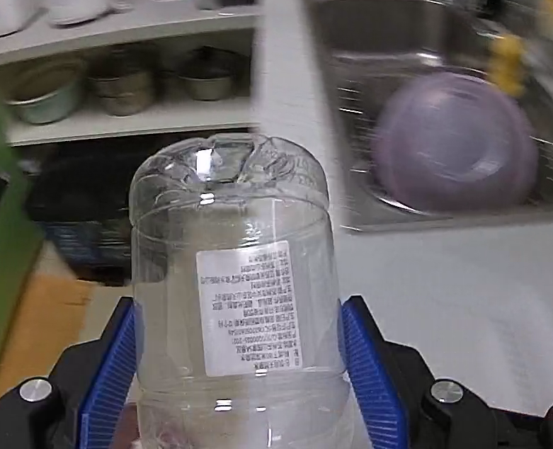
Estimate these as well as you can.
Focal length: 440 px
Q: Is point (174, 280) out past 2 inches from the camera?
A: Yes.
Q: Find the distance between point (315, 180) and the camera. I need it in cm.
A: About 11.7 centimeters.
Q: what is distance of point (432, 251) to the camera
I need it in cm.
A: It's about 41.0 centimeters away.
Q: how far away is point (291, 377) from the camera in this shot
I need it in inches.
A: The camera is 4.0 inches from point (291, 377).
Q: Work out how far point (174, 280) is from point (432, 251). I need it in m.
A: Roughly 0.351 meters in a straight line.
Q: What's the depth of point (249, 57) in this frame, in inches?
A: About 54.6 inches.
